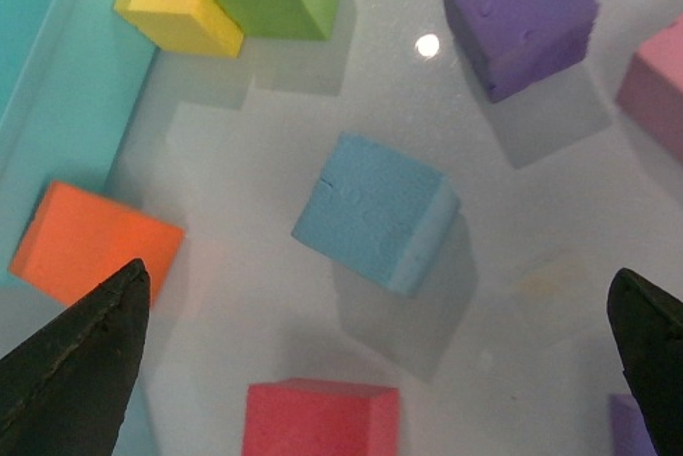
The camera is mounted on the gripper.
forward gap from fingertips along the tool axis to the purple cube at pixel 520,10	20 centimetres
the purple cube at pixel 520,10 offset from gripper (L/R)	Right 8 centimetres
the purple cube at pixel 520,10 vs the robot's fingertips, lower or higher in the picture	Higher
